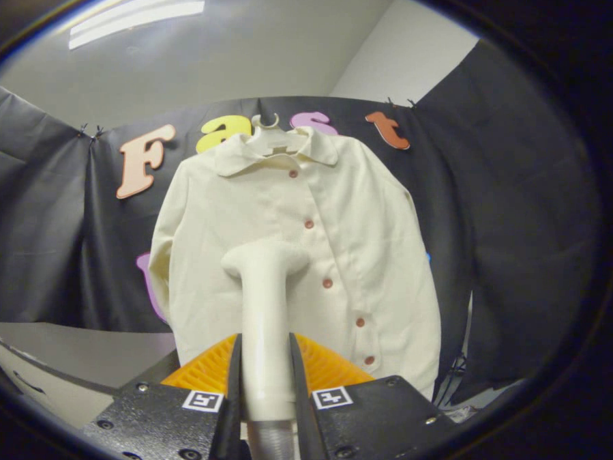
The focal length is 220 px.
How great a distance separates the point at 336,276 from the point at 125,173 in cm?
85.0

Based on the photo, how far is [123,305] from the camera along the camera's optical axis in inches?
20.03

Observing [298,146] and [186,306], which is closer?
[186,306]

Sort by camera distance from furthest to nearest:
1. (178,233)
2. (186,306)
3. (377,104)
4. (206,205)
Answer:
(377,104) > (206,205) > (178,233) > (186,306)

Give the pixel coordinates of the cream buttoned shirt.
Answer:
(236, 223)

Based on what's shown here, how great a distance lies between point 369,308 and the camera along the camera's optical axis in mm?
302

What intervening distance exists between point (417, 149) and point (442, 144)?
19.3cm

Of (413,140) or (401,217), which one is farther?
(413,140)

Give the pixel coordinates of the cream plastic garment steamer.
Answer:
(264, 312)

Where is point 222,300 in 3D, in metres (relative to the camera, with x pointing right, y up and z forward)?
(-0.107, -0.107, 0.264)

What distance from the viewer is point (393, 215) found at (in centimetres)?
38.4

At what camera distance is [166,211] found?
0.307 m

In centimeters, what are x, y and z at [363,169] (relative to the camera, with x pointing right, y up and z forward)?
(11.5, 13.6, 41.8)

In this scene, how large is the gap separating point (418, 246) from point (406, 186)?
23.15 inches

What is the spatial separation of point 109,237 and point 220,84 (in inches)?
81.81

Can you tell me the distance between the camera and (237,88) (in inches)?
71.26

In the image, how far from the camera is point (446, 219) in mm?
809

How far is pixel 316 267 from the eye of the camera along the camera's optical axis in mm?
312

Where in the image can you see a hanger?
(269, 129)

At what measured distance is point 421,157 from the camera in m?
0.920
